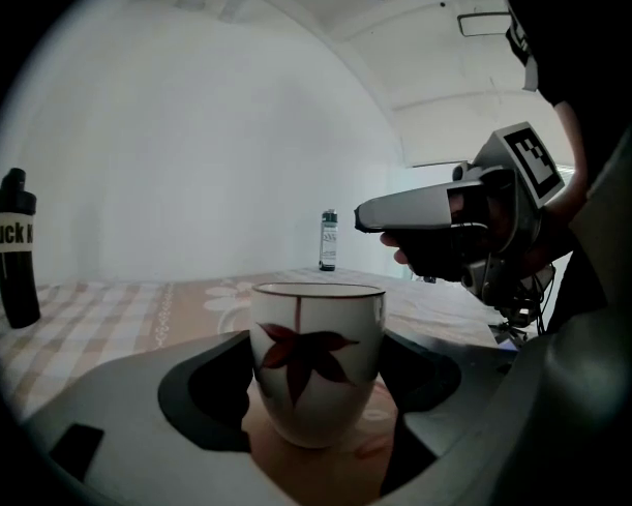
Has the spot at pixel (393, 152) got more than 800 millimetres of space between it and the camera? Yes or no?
yes
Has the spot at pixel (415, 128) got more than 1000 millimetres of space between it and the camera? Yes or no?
yes
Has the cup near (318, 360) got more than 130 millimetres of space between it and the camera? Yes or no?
no
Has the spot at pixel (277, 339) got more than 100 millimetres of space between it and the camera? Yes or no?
no
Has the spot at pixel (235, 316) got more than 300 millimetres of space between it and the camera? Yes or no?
no
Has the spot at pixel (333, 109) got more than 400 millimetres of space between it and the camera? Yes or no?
yes
